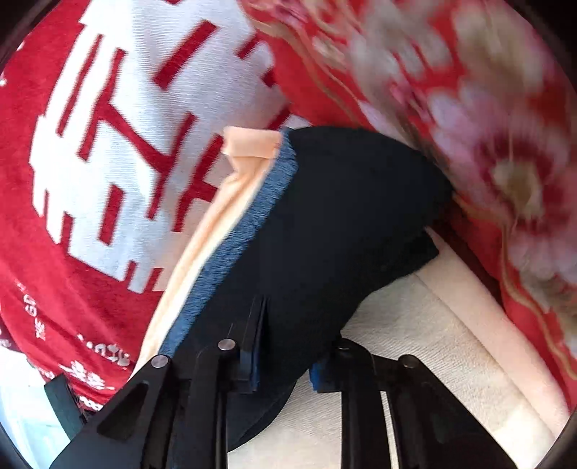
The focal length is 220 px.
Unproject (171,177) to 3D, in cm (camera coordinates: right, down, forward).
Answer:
(-11.5, -6.9, 19.7)

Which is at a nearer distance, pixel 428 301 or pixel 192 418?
pixel 192 418

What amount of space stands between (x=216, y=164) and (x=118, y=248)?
16.4 cm

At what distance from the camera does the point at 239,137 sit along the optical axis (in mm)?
192

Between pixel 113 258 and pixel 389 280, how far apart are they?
0.997 ft

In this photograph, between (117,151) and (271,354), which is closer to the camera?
(271,354)

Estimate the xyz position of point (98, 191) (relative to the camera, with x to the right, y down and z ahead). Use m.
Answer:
(-0.195, -0.057, 0.167)

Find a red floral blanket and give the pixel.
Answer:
(487, 143)

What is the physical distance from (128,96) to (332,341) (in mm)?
228

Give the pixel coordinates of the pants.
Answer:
(325, 224)

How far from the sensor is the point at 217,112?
174mm

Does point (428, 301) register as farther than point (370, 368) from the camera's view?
Yes

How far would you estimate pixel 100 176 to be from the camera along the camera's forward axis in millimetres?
158

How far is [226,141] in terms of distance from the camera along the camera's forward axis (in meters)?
0.195

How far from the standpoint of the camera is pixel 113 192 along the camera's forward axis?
17.6 centimetres

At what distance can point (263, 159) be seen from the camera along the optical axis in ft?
0.714

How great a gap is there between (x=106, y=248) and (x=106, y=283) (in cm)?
6.7

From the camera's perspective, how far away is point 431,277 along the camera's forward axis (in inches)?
4.17

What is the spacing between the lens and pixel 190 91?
14.5 centimetres
